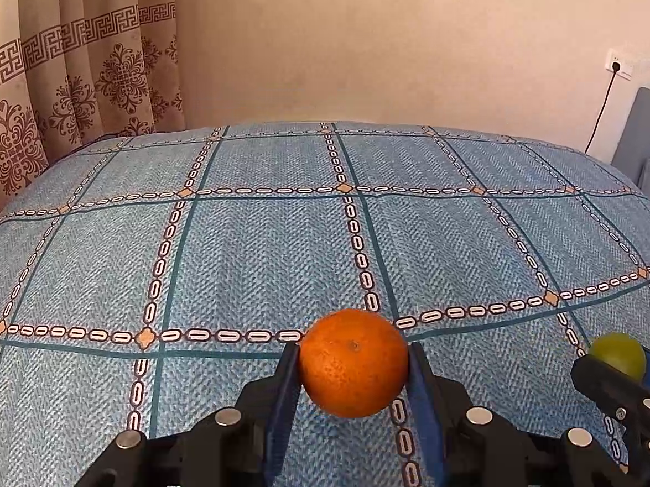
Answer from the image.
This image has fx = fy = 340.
Can you tell how far the blue patterned cloth is from the camera? A rough figure will do.

7 inches

0.69 inches of clearance, enough for the orange at pixel (353,353)? Reply YES or NO.

NO

Kindly provide the distance between the blue patterned cloth at pixel (153,276) and the green fruit at pixel (620,350). A rough figure will do.

10 inches

